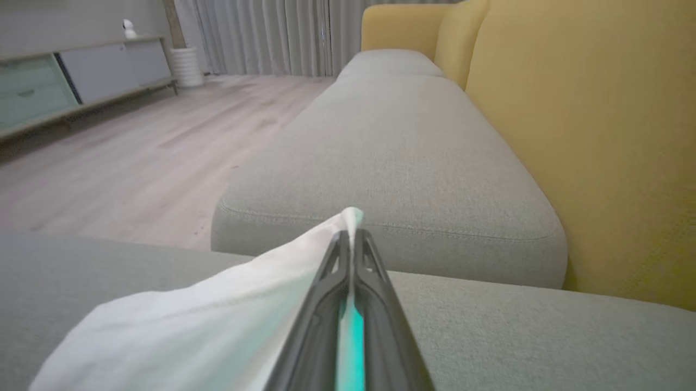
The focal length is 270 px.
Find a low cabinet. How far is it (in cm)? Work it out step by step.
Location: (66, 82)
Edge pixels: (71, 48), (87, 108)
Apparent size = sqrt((87 - 71)**2 + (108 - 48)**2) = 62 px
Physical size ~ 36.5 cm
Distance = focal length * physical size / apparent size = 270 * 36.5 / 62 = 159.0 cm
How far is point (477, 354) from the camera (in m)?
0.187
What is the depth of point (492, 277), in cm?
36.6
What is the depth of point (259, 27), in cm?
299.0
